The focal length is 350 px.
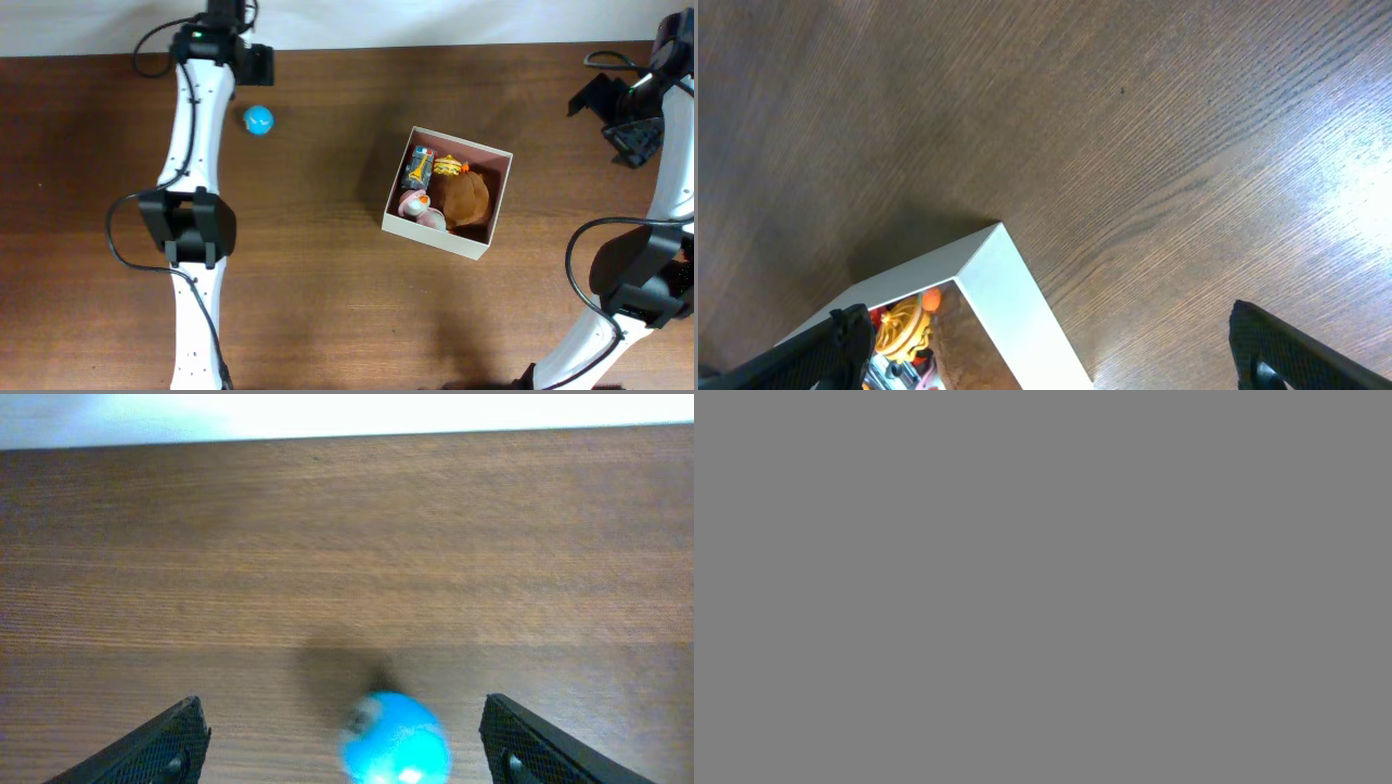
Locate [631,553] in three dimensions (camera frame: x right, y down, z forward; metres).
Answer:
(0.190, -0.025, 0.233)

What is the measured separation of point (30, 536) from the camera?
260mm

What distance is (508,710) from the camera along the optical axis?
0.083 m

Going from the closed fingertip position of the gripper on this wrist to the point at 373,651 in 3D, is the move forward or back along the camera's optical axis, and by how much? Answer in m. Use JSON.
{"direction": "forward", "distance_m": 0.141}

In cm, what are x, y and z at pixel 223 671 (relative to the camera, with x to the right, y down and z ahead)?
(-8.5, 5.6, 24.1)

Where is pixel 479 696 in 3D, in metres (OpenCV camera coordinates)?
(0.086, 0.070, 0.229)

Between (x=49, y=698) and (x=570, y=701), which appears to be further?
(x=49, y=698)

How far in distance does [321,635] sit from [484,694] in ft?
0.375

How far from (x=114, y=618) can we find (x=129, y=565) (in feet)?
0.127

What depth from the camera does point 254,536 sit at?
0.250m

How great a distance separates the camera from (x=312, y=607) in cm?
24.2

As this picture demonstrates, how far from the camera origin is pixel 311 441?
0.838ft

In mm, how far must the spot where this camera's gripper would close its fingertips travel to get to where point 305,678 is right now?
147

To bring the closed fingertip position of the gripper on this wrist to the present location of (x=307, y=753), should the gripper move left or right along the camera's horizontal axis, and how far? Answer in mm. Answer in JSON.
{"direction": "left", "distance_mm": 26}

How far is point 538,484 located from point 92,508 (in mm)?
324

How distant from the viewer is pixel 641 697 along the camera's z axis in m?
0.223

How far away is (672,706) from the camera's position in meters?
0.221

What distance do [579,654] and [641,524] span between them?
0.324ft

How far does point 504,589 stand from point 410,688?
0.300 ft

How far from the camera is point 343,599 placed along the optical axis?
24.2 centimetres

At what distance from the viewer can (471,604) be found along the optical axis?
0.775ft

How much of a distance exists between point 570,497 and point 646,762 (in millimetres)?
176

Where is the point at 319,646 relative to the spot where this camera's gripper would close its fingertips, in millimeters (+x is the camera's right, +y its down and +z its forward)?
(-19, 5, 144)

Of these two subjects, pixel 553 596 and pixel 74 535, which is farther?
pixel 74 535
